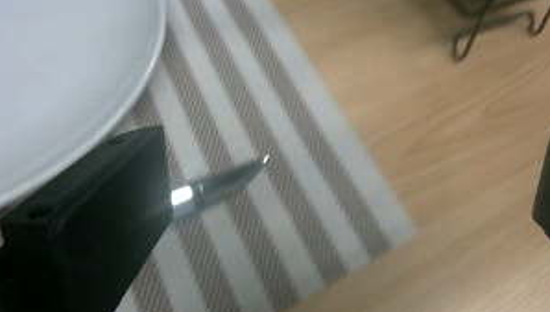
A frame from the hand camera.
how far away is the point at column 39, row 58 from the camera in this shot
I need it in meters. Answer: 0.208 meters
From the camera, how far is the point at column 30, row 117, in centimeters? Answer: 19.3 centimeters
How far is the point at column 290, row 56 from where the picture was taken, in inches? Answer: 8.6 inches
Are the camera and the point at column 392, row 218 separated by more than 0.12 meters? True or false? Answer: True
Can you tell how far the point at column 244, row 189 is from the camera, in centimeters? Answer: 18.4 centimeters
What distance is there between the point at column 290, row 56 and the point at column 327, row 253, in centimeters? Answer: 10.8 centimeters
